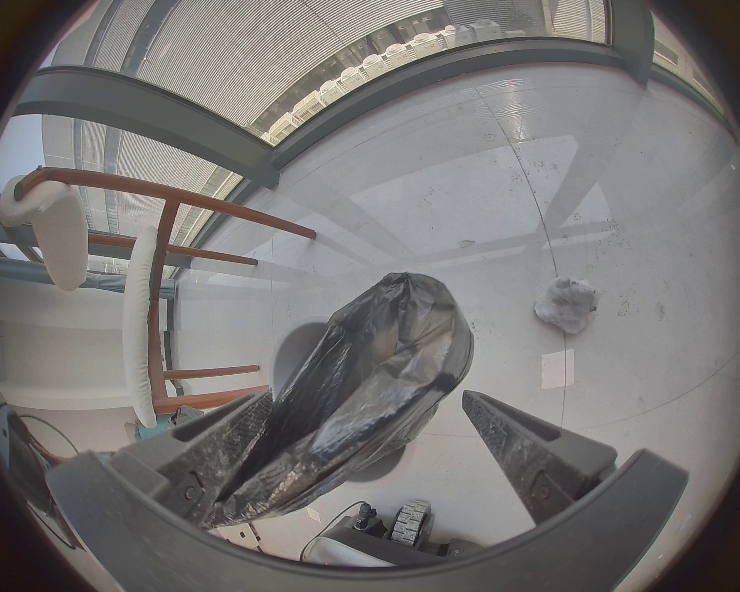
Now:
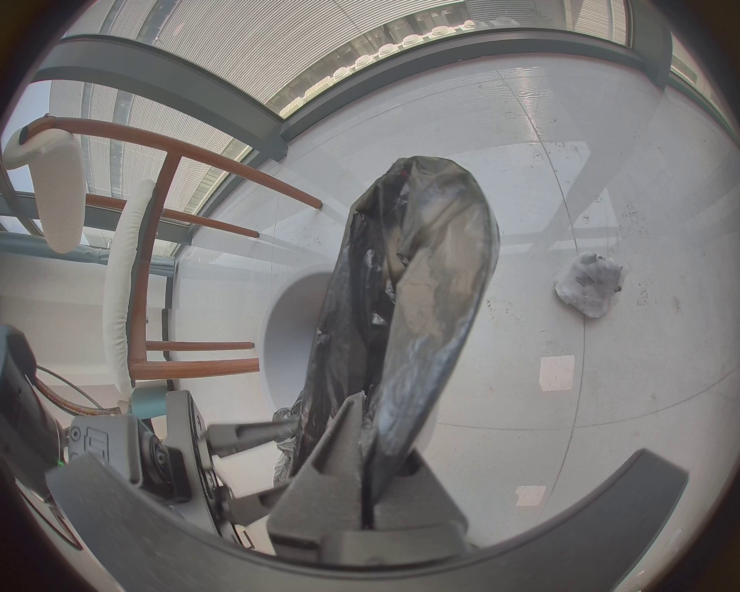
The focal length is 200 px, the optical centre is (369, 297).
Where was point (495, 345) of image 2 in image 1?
[480, 363]
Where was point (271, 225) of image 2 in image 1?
[268, 252]
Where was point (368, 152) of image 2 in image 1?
[356, 181]
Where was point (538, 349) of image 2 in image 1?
[521, 364]
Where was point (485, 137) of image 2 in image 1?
[466, 163]
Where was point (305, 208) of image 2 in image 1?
[300, 238]
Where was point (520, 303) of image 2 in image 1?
[502, 324]
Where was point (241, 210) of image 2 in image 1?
[238, 237]
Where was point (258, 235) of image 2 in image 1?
[256, 262]
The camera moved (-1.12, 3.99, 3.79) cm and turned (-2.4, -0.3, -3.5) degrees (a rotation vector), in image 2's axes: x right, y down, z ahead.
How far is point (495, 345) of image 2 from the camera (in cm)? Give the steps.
Same point in image 1: (480, 363)
Lens distortion: too large to triangulate
Depth by eye ≈ 31.0 cm
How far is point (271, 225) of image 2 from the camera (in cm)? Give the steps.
Same point in image 1: (268, 252)
Lens distortion: too large to triangulate
Depth by eye ≈ 66.8 cm
